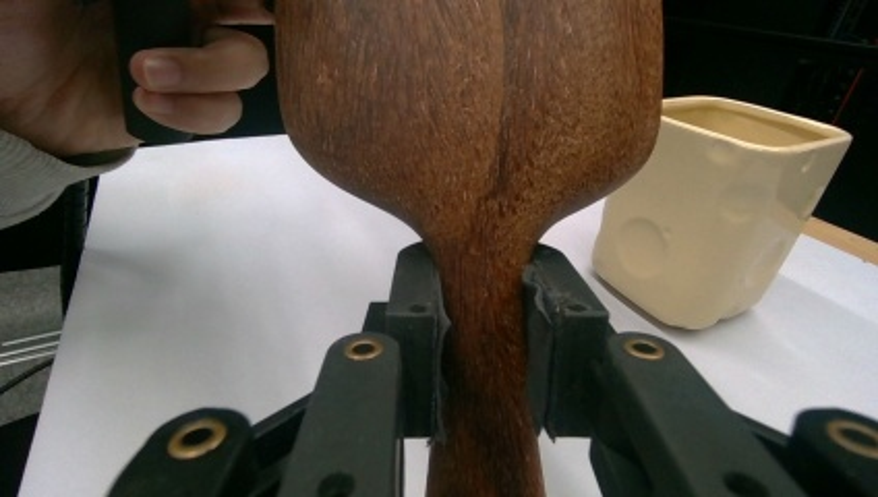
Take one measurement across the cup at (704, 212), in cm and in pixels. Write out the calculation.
True span: about 12.9 cm
Edge pixels: (648, 311), (765, 108)
Apparent span = sqrt((765 - 648)^2 + (311 - 108)^2) = 234 px
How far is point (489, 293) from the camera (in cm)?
8.4
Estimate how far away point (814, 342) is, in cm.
25.3
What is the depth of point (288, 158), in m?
0.423
